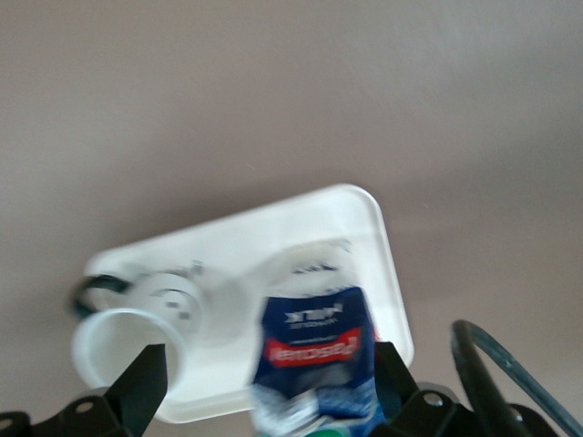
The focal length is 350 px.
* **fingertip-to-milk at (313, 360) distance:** 0.051 metres
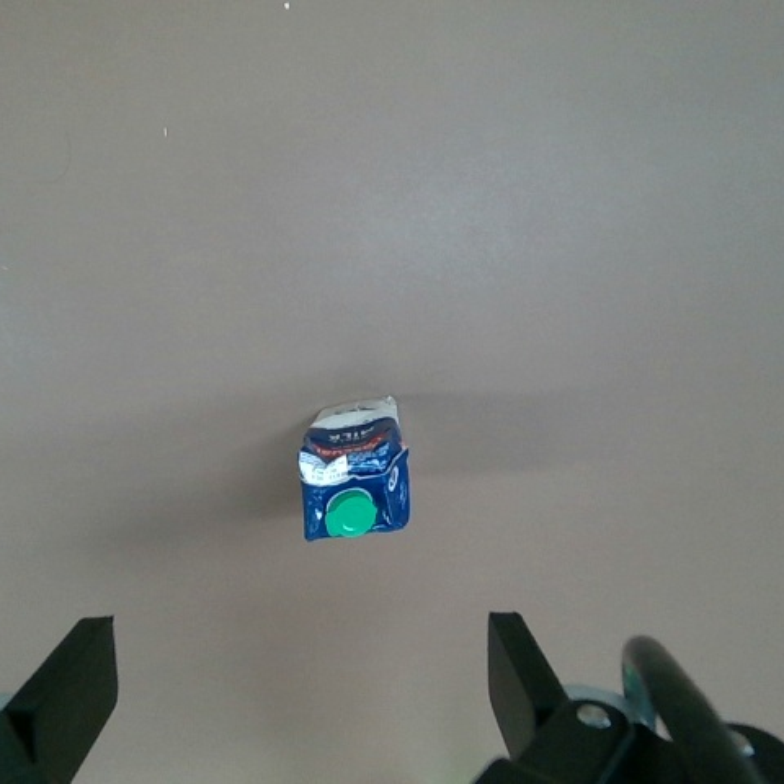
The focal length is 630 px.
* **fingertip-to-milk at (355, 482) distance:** 0.255 metres
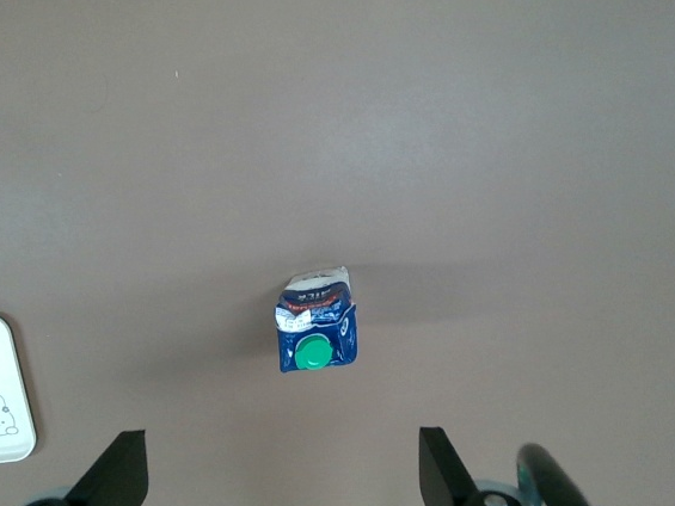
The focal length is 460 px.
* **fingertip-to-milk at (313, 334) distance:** 0.254 metres
